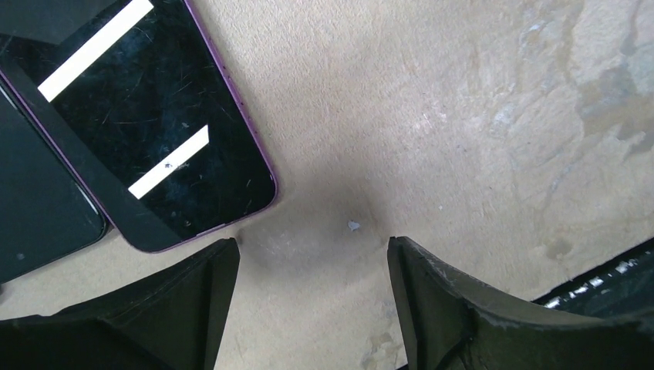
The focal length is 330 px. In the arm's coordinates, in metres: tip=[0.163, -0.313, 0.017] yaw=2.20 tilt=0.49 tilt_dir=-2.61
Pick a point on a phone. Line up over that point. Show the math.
Phone: at (121, 84)
Spot straight below the gripper: (314, 234)
Gap right in the image ≈ -0.070 m
Gap up in the image ≈ 0.068 m
Image right, in the arm's axes = (cos(yaw), sin(yaw)) = (cos(2.20), sin(2.20)) = (-0.589, 0.808)
Image up, in the arm's axes = (-sin(yaw), cos(yaw)) = (-0.808, -0.589)
Move = gap right * image right + gap up * image up = -0.070 * (-0.589, 0.808) + 0.068 * (-0.808, -0.589) = (-0.014, -0.097) m
New position = tip + move = (0.163, -0.313) + (-0.014, -0.097) = (0.149, -0.410) m
Distance to move = sqrt((-0.014)^2 + (-0.097)^2) = 0.098 m
Lined up to begin with (within 0.02 m)? 0.098 >= 0.02, so no
